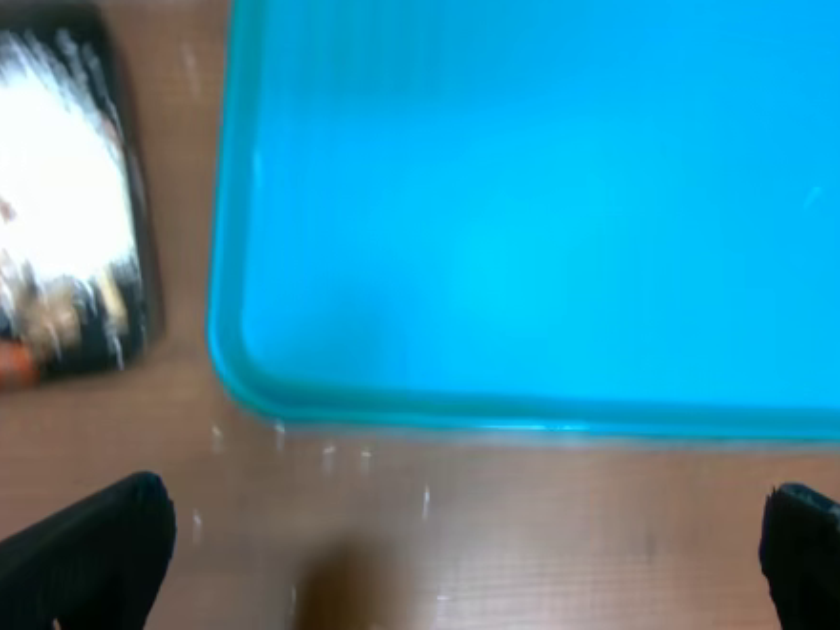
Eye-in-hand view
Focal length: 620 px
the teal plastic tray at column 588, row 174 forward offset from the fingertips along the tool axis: 269 mm.
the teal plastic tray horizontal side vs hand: Right.
